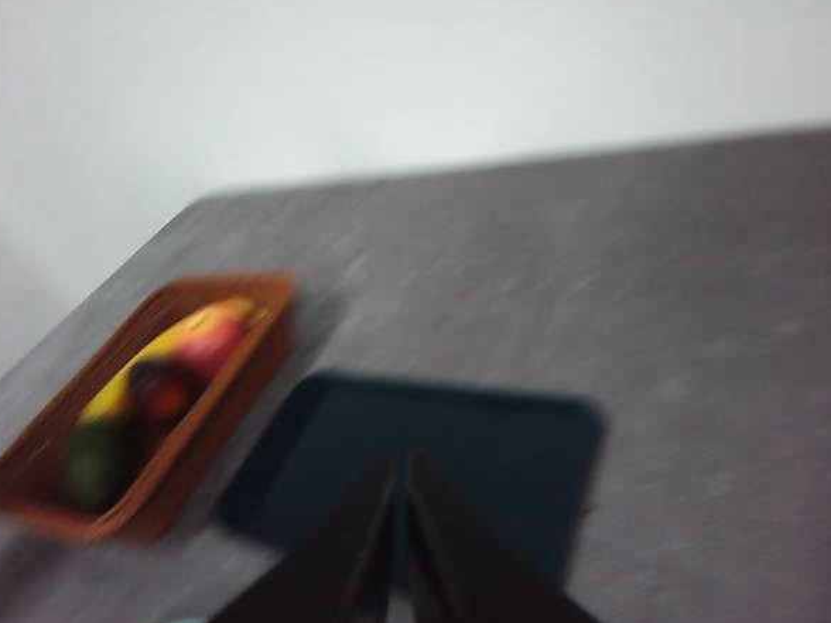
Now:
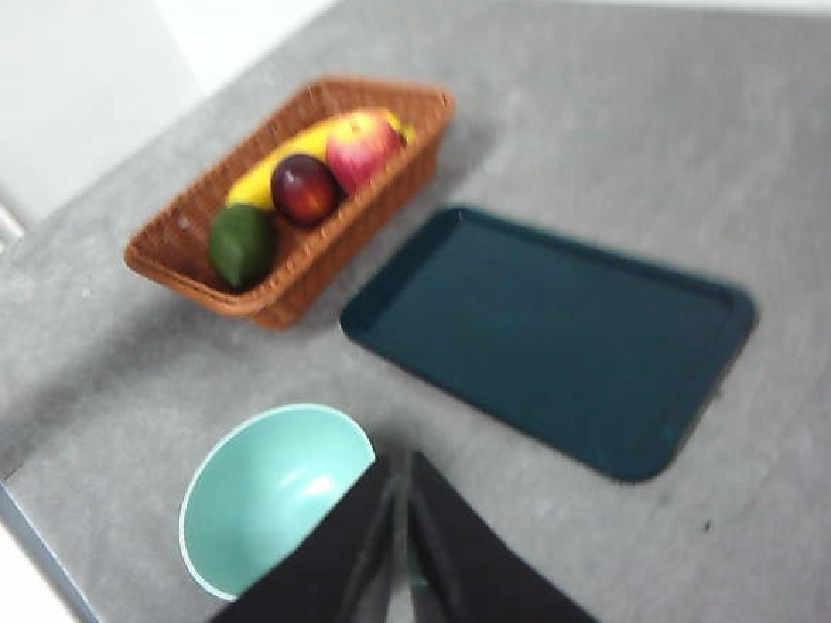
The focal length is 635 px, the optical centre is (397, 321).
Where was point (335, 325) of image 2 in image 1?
[212, 522]
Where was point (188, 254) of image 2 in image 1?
[43, 484]
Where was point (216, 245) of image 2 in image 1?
[71, 468]
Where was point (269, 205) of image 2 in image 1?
[123, 415]
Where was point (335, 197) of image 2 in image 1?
[191, 393]
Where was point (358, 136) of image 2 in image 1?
[207, 329]
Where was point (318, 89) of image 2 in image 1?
[165, 295]
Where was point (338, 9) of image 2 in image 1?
[188, 214]
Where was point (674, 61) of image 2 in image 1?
[487, 211]
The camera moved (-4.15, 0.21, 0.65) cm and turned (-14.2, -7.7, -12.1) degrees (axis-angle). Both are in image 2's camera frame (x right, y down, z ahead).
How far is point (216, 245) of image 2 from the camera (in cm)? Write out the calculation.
In image 1: (71, 468)
Lens distortion: small
With the camera's turn undone = (71, 468) rotated by (14.2, 7.7, 12.1) degrees = (170, 248)
Parallax in x = 170 - 216 = -46 px
Pixels from centre = 170 - 397 = -227 px
Depth = (focal length · move right - pixels from centre · move ahead) / parallax = (635 · (-4.15) - (-227) · 0.65) / (-46) = (-2635.25 - (-147.55)) / (-46) = -2487.7 / (-46) = 54.1 cm
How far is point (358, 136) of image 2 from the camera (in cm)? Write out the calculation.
In image 1: (207, 329)
Lens distortion: small
With the camera's turn undone = (207, 329) rotated by (14.2, 7.7, 12.1) degrees = (311, 140)
Parallax in x = 311 - 358 = -47 px
Pixels from centre = 311 - 397 = -86 px
Depth = (focal length · move right - pixels from centre · move ahead) / parallax = (635 · (-4.15) - (-86) · 0.65) / (-47) = (-2635.25 - (-55.9)) / (-47) = -2579.35 / (-47) = 54.9 cm
